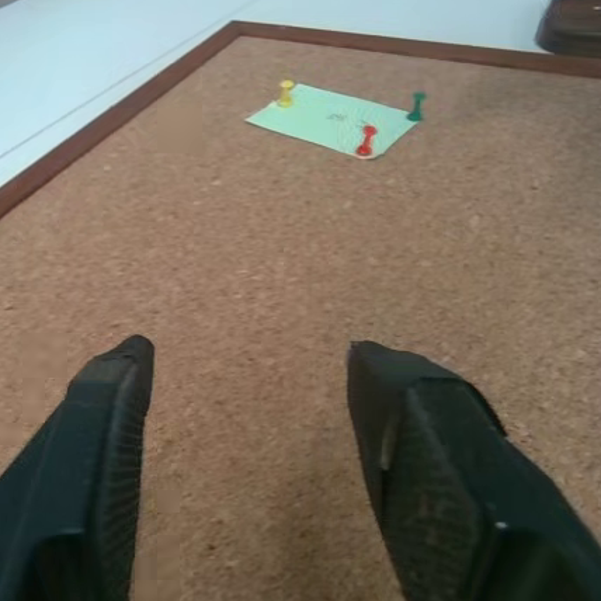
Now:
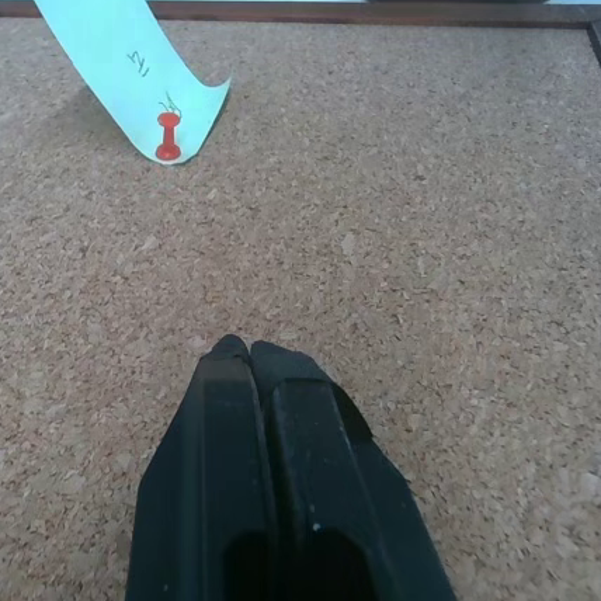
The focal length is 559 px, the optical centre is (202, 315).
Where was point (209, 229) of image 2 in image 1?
[386, 201]
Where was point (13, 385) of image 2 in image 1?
[268, 266]
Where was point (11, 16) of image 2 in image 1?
[251, 36]
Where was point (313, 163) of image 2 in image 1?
[462, 170]
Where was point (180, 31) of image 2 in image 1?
[378, 62]
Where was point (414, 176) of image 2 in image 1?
[530, 186]
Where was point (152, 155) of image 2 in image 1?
[353, 152]
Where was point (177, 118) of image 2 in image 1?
[375, 130]
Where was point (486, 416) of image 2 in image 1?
[533, 318]
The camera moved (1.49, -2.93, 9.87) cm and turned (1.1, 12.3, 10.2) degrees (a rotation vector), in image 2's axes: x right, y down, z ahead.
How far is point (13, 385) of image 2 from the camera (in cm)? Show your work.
In image 1: (268, 266)
Lens distortion: small
With the camera's turn undone = (268, 266) rotated by (-1.1, -12.3, -10.2) degrees = (139, 277)
Parallax in x = 139 - 13 = 126 px
Pixels from centre = 139 - 202 = -63 px
Depth = (focal length * move right - pixels from centre * move ahead) / parallax = (559 * 1.49 - (-63) * 9.87) / 126 = (832.91 - (-621.81)) / 126 = 1454.72 / 126 = 11.5 cm
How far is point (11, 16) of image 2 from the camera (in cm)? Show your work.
In image 1: (251, 36)
Lens distortion: too large to triangulate
Estimated depth: about 27.3 cm
